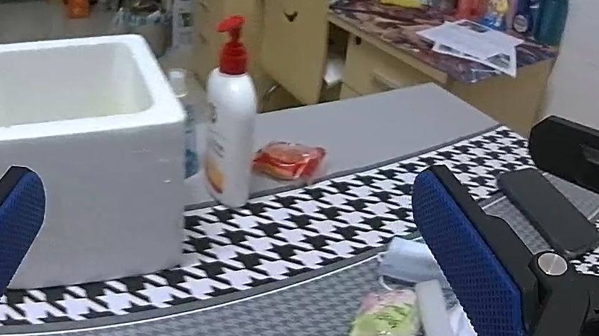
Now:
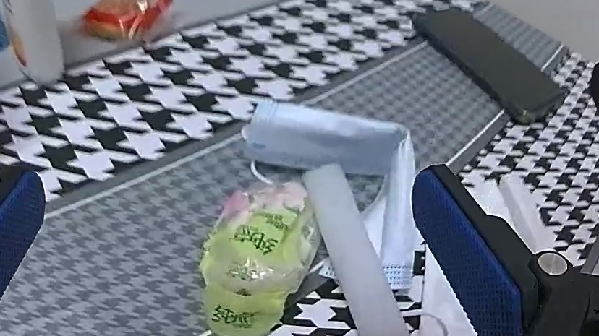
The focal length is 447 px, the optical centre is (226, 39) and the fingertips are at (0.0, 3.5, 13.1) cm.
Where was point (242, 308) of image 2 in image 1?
out of view
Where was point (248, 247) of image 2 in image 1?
[384, 323]
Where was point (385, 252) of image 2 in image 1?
[459, 334]
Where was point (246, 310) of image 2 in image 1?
out of view
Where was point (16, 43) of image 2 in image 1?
[213, 176]
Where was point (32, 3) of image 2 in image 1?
[240, 154]
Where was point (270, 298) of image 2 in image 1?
out of view
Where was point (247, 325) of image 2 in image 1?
out of view
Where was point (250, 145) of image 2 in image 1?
[383, 265]
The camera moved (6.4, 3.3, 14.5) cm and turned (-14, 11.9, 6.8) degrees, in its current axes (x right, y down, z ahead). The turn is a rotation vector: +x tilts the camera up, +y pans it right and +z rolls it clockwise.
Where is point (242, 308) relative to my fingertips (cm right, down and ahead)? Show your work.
In image 1: out of view, so can't triangulate
Estimated depth ≈ 17.0 cm
Right of the camera ≈ 0.7 cm
Down from the camera ≈ 11.8 cm
From the fingertips = (right, down, depth) - fingertips = (0.7, 11.8, 17.0) - (0.0, 3.5, 13.1) = (0.7, 8.3, 3.9) cm
Would the fingertips close on that exact spot? no
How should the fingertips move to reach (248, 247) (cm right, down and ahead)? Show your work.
In image 1: (384, 323)
Lens distortion: too large to triangulate
Estimated depth ≈ 18.1 cm
Right of the camera ≈ 1.0 cm
Down from the camera ≈ 9.2 cm
From the fingertips = (right, down, depth) - fingertips = (1.0, 9.2, 18.1) - (0.0, 3.5, 13.1) = (1.0, 5.7, 5.0) cm
Would the fingertips close on that exact spot? no
